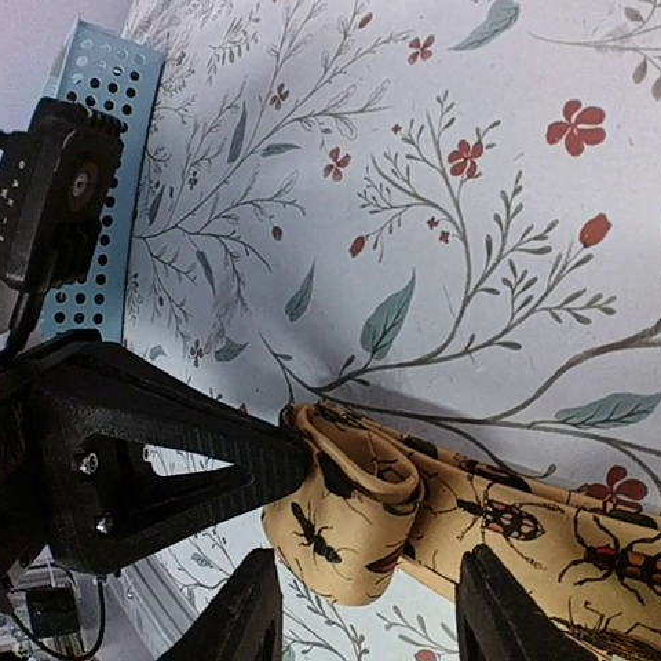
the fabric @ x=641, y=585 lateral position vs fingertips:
right by 6.4 cm
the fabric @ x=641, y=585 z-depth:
8.6 cm
